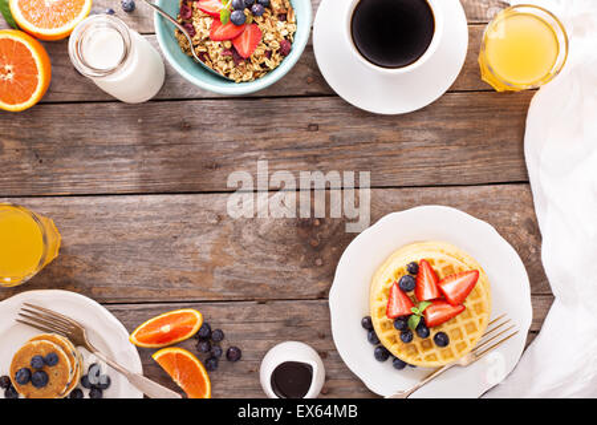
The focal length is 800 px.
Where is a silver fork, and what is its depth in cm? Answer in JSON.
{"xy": [82, 340], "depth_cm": 80.2}
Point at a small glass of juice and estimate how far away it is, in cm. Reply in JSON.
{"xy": [523, 49], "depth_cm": 77.5}
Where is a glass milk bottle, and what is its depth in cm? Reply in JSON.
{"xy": [117, 59], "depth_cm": 76.1}
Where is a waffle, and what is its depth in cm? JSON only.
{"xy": [453, 327], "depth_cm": 77.6}
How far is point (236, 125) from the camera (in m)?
0.82
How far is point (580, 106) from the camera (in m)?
0.79
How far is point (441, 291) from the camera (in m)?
0.77
